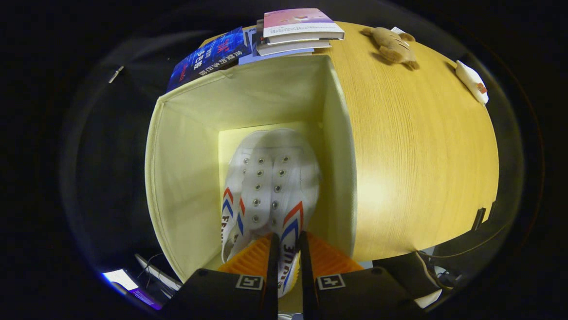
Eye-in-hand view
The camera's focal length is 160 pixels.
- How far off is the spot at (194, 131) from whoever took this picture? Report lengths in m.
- Its depth is about 0.215 metres.
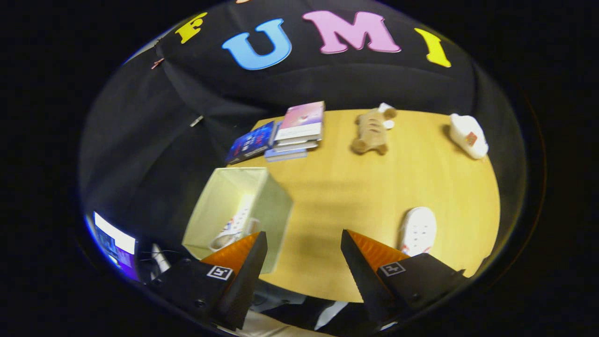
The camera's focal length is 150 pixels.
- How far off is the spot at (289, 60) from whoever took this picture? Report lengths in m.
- Its depth is about 0.523 metres.
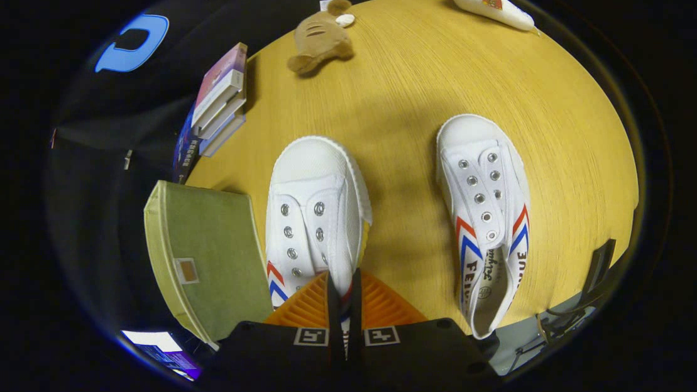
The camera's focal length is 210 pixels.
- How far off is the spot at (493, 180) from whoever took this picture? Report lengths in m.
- Its depth is about 0.155 metres.
